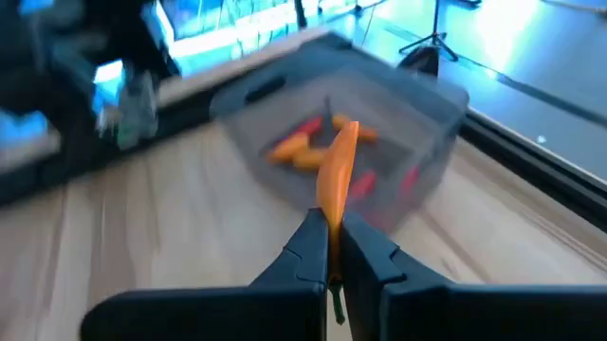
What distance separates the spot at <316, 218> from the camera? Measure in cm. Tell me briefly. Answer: Its depth is about 9.7 centimetres.
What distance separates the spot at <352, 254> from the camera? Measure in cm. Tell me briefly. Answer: Its depth is about 8.0 centimetres.
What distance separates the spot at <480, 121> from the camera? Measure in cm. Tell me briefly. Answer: Its depth is about 30.9 centimetres.
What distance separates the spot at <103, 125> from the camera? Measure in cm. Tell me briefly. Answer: Its depth is about 36.9 centimetres.
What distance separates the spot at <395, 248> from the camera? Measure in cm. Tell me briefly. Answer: Its depth is about 7.6 centimetres.
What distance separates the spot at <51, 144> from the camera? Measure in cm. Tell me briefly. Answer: Its depth is about 42.2 centimetres.
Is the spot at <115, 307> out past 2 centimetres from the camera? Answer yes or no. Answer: Yes.
